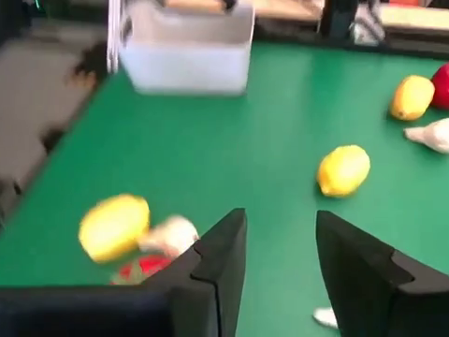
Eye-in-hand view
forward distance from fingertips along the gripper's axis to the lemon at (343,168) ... 21.9 centimeters.
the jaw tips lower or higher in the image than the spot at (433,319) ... Higher.
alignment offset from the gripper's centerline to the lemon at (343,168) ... 8.7 centimeters to the right, 6.0 centimeters down.
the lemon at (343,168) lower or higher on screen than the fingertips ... Higher.
